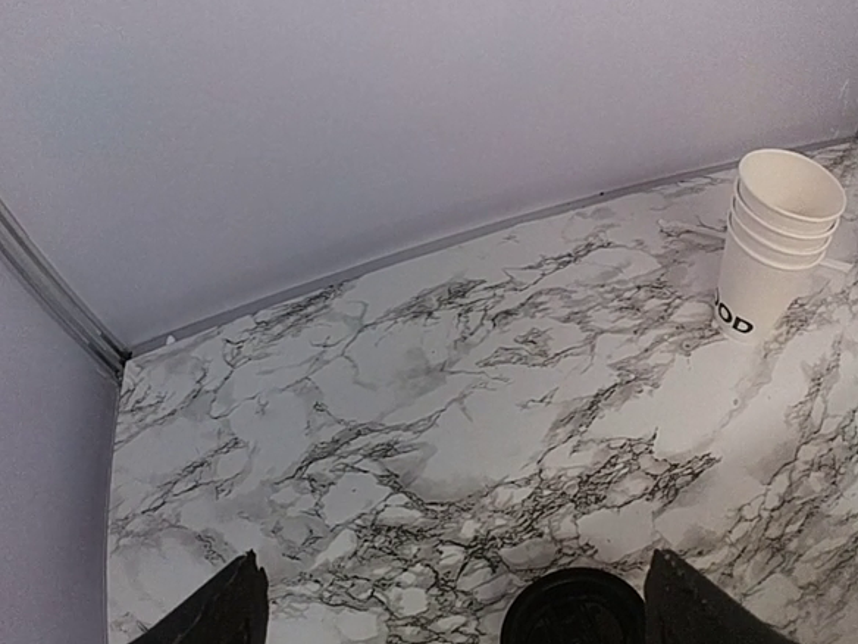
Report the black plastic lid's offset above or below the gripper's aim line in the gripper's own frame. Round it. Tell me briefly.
Estimate: 19 cm down.
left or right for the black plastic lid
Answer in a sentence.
Pretty sure it's right.
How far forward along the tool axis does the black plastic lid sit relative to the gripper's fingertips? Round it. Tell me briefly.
Roughly 10 cm.
